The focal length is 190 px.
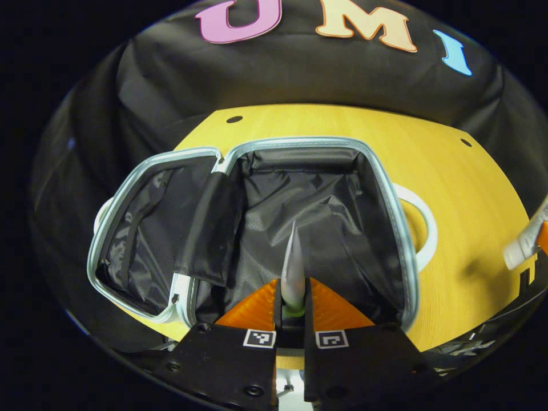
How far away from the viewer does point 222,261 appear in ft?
0.665

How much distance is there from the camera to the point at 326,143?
259mm

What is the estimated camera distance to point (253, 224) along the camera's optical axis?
264 mm

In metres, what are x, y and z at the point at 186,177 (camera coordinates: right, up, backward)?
(-0.162, 0.058, -0.308)

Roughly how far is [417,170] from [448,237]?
18.4cm

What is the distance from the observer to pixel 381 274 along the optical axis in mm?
176

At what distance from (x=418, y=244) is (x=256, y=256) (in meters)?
0.242

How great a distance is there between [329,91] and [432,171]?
42.8 centimetres

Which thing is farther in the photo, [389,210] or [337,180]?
[337,180]

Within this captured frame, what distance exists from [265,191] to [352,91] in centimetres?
50.7

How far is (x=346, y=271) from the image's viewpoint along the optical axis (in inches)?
7.97

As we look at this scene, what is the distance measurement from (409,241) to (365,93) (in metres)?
0.581

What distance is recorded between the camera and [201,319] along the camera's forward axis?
15.4 cm

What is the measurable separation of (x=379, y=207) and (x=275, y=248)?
14.9cm

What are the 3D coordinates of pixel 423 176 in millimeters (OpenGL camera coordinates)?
(314, 75, -288)

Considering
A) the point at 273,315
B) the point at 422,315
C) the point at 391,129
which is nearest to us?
the point at 273,315

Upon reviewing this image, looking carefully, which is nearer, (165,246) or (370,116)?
(165,246)

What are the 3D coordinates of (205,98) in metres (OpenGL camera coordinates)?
(-0.268, 0.446, -0.536)

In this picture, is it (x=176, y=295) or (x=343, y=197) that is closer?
(x=176, y=295)

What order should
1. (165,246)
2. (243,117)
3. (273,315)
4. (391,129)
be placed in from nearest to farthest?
(273,315) → (165,246) → (391,129) → (243,117)

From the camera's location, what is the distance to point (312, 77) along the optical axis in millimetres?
436

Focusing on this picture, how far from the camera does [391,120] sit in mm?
448

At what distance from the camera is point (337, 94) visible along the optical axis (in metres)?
0.478
